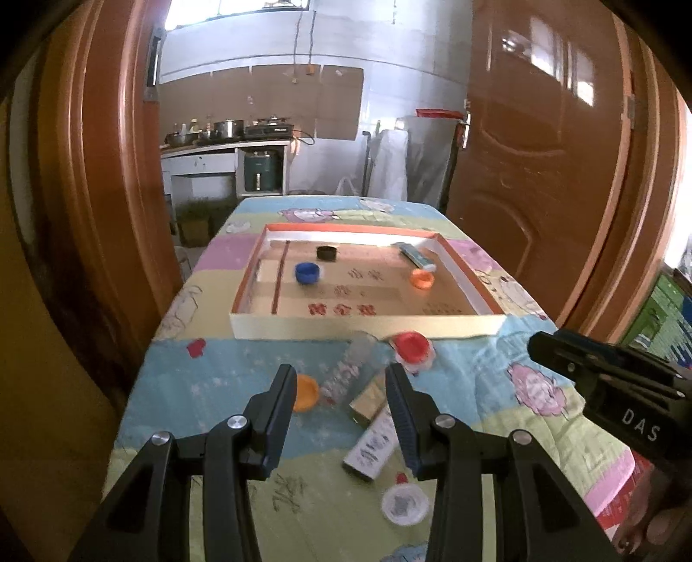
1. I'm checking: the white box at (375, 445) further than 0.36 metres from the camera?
No
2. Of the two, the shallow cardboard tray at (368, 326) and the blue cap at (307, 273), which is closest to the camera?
shallow cardboard tray
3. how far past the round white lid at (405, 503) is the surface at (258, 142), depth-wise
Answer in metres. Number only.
1.211
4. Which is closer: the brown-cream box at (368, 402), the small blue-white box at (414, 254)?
brown-cream box
